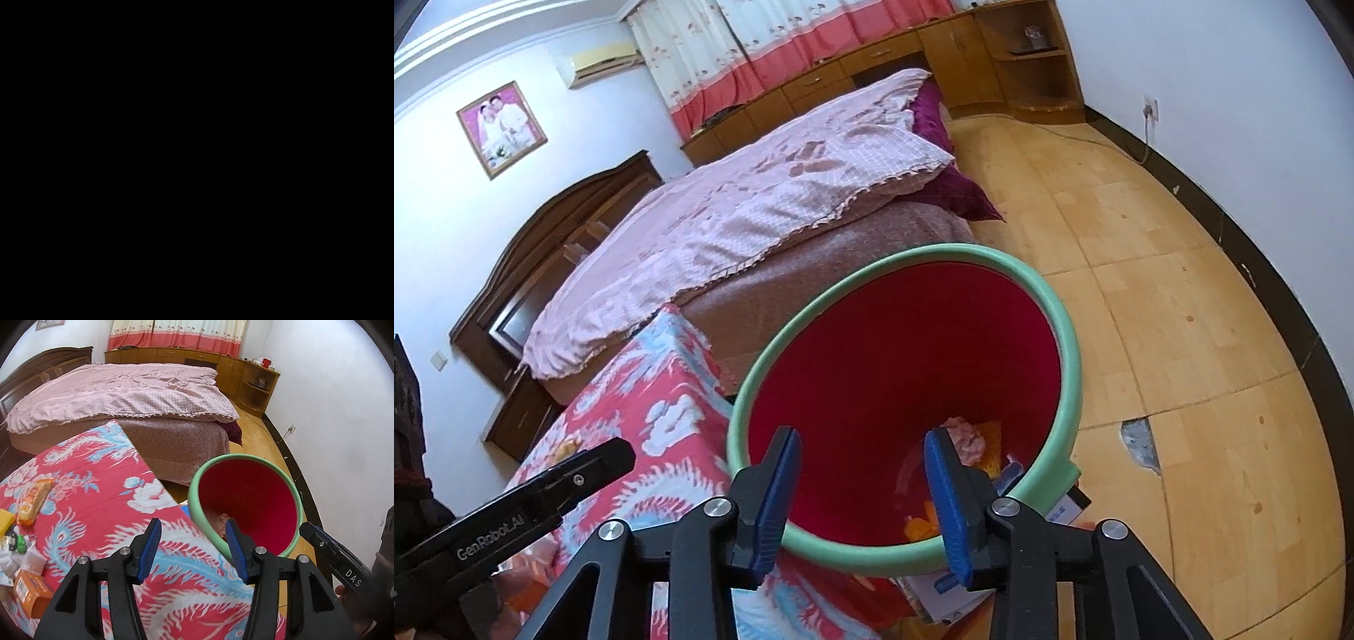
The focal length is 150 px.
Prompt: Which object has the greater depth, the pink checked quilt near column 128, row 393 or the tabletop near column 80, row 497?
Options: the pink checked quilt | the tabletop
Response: the pink checked quilt

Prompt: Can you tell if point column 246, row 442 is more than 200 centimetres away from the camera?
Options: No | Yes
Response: No

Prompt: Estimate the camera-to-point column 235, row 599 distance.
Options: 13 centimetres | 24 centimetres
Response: 13 centimetres

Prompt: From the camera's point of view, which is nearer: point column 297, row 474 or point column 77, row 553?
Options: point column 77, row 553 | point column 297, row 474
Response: point column 77, row 553

